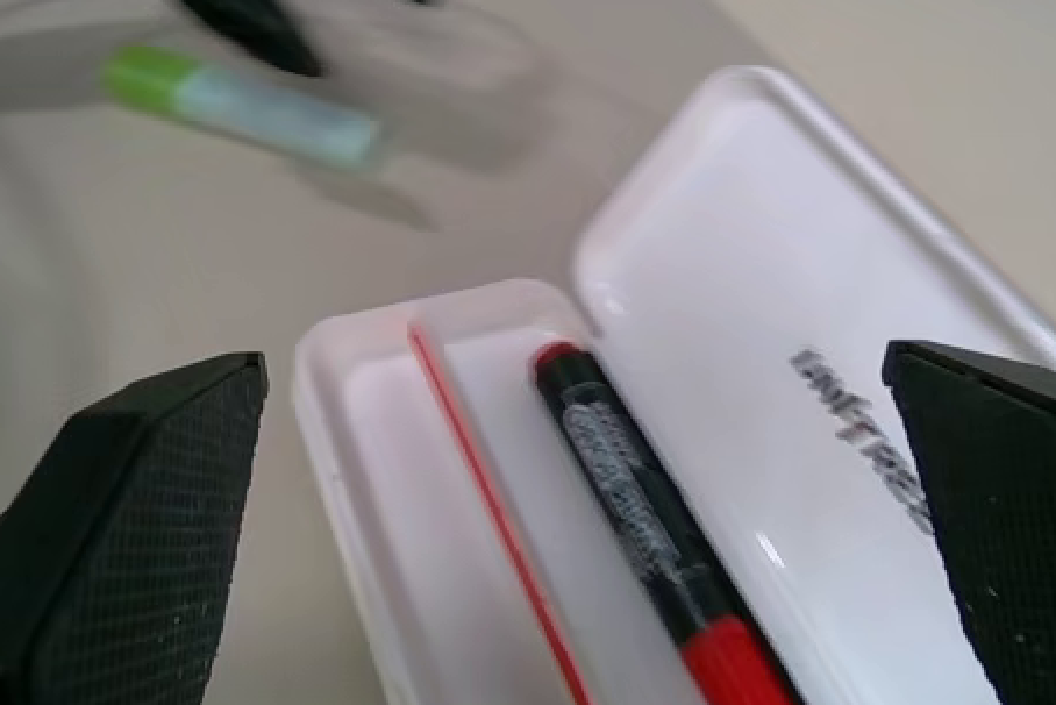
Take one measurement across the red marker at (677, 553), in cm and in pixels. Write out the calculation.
Actual size ≈ 1.9 cm
Endpoints: (636, 576), (704, 540)
Apparent size = √((704 − 636)² + (576 − 540)²) = 77 px
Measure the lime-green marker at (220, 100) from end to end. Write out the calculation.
Actual size ≈ 10.2 cm
Endpoints: (108, 66), (375, 147)
Apparent size = √((375 − 108)² + (147 − 66)²) = 279 px
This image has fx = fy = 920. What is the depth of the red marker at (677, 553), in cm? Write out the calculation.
Depth = focal length × actual size / apparent size = 920 × 1.9 / 77 = 22.7 cm
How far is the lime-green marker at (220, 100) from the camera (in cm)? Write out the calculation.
Depth = focal length × actual size / apparent size = 920 × 10.2 / 279 = 33.6 cm
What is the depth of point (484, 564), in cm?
22.4
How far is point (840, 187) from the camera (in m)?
0.22
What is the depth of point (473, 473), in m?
0.24
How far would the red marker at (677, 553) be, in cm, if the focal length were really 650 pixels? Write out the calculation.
Depth = focal length × actual size / apparent size = 650 × 1.9 / 77 = 16.0 cm
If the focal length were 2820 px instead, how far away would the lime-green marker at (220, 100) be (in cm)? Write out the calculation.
Depth = focal length × actual size / apparent size = 2820 × 10.2 / 279 = 103.1 cm
